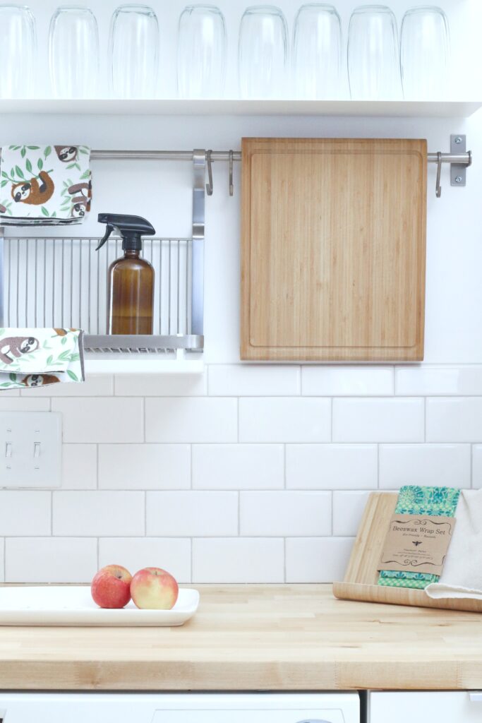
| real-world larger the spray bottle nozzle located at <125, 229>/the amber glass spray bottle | the amber glass spray bottle |
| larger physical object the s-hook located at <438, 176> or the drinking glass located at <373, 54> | the drinking glass |
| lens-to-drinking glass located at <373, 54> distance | 1.83 m |
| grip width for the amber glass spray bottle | 0.07 m |
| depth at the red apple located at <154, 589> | 1.70 m |
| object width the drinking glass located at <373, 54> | 0.08 m |
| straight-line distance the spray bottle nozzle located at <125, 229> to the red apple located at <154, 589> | 0.55 m |
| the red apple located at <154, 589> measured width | 0.07 m |
